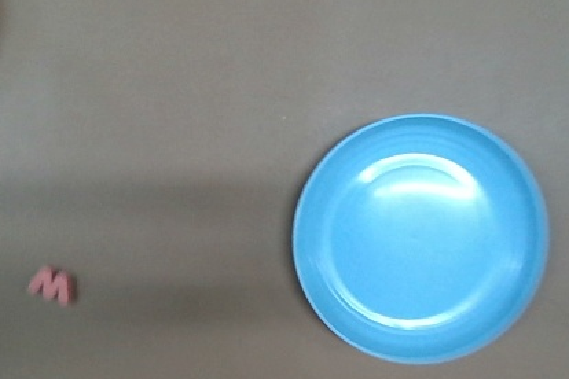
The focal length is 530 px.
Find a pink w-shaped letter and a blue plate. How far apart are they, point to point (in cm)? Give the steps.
Pink w-shaped letter: pixel (55, 284), depth ≈ 44.7 cm
Blue plate: pixel (422, 225), depth ≈ 43.4 cm
Difference in the image plane ≈ 31.1 cm
Depth difference = 44.7 − 43.4 = 1.3 cm
Straight-line distance = √(difference in the image plane² + depth difference²) = √(31.1² + 1.3²) = 31.1 cm
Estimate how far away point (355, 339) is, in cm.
43.1
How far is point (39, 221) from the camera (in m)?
0.44
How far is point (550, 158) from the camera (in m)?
0.43
